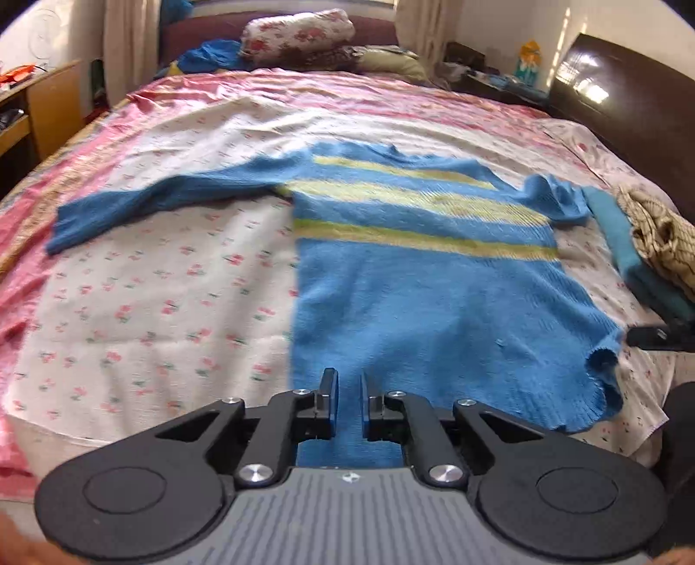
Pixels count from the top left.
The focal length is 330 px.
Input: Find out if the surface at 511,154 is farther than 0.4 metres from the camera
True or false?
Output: True.
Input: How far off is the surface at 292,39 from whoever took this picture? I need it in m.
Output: 1.243 metres.
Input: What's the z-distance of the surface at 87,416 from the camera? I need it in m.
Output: 0.166 metres.
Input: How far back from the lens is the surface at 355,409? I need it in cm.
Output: 20.3 centimetres.
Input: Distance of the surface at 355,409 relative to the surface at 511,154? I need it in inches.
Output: 28.5 inches.
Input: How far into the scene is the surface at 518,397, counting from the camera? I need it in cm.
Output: 21.6 centimetres.
